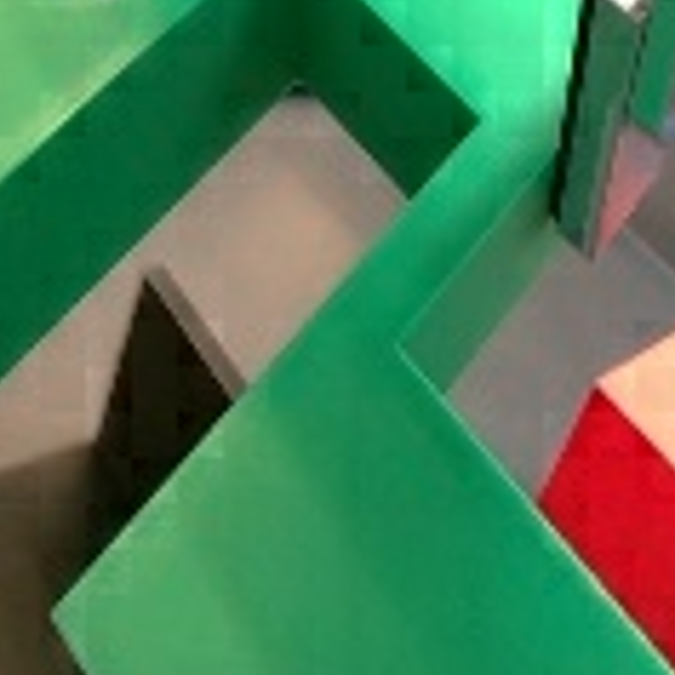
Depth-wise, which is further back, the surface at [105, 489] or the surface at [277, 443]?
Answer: the surface at [105, 489]
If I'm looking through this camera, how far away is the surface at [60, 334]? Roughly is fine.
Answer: 272 mm
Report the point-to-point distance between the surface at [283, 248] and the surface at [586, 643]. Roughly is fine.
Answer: 280 mm
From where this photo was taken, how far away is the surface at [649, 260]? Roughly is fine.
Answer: 550 mm
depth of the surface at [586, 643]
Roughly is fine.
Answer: 92 mm
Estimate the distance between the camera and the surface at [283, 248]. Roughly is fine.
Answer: 363 mm
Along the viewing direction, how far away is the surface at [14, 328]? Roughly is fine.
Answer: 136 mm
